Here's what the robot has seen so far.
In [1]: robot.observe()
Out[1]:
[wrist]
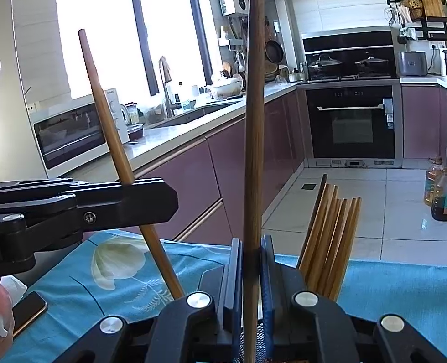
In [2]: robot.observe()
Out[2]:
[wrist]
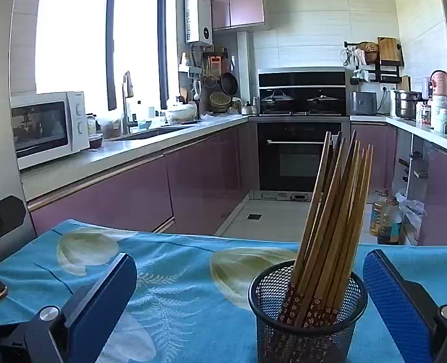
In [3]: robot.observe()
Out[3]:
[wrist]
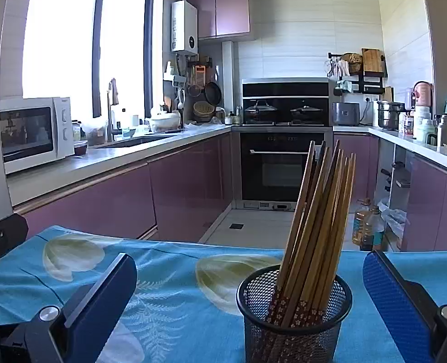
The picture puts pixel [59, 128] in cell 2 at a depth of ninety centimetres.
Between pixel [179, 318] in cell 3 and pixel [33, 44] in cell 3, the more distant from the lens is pixel [33, 44] in cell 3.
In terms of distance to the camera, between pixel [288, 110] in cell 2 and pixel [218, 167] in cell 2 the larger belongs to pixel [288, 110] in cell 2.
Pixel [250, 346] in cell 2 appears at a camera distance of twenty-five centimetres.
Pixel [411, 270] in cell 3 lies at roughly thirty-two centimetres from the camera.
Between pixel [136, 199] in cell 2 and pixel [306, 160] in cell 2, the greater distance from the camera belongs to pixel [306, 160] in cell 2.
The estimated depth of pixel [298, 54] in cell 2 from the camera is two hundred sixty-five centimetres.
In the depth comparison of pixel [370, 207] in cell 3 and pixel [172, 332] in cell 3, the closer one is pixel [172, 332] in cell 3.
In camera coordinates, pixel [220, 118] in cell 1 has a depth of one hundred thirty-five centimetres.
